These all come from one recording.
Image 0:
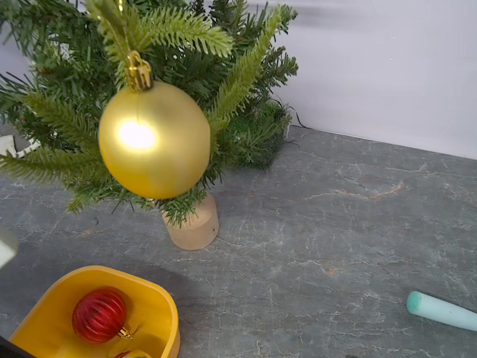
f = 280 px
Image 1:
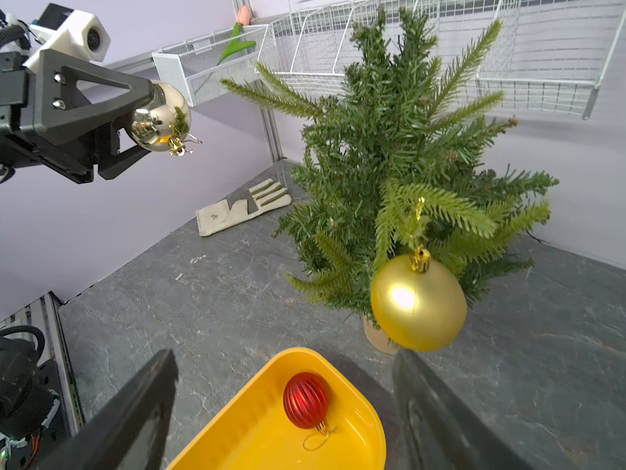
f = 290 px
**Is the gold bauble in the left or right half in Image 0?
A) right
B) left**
B)

